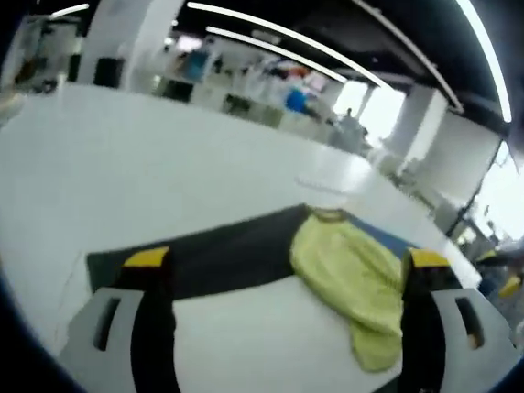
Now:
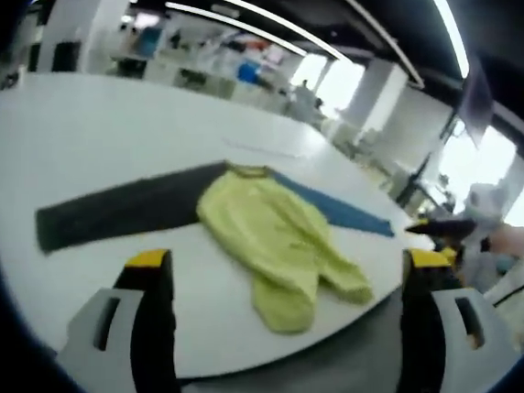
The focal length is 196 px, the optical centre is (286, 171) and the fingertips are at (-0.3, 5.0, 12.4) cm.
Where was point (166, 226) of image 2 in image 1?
[263, 281]
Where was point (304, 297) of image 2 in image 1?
[397, 338]
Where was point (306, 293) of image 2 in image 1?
[398, 335]
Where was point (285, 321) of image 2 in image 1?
[380, 361]
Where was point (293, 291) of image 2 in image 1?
[387, 334]
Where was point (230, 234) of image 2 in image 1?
[327, 285]
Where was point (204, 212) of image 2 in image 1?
[298, 262]
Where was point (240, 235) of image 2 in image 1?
[335, 285]
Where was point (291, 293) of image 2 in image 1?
[385, 336]
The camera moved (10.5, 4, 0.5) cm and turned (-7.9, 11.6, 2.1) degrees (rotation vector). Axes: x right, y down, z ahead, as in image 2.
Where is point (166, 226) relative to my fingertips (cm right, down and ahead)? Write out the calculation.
In image 1: (263, 281)
Lens distortion: too large to triangulate
Estimated depth: about 25.5 cm
Right of the camera: about -18.8 cm
Down from the camera: about 8.7 cm
Offset = (right, down, depth) - fingertips = (-18.8, 8.7, 25.5) - (-0.3, 5.0, 12.4) = (-18.5, 3.7, 13.1) cm
Between the fingers? no
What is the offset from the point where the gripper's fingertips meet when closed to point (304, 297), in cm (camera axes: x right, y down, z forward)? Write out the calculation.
In image 1: (397, 338)
Lens distortion: too large to triangulate
Estimated depth: about 22.6 cm
Right of the camera: about 2.5 cm
Down from the camera: about 17.3 cm
Offset = (right, down, depth) - fingertips = (2.5, 17.3, 22.6) - (-0.3, 5.0, 12.4) = (2.8, 12.3, 10.2) cm
Between the fingers? no
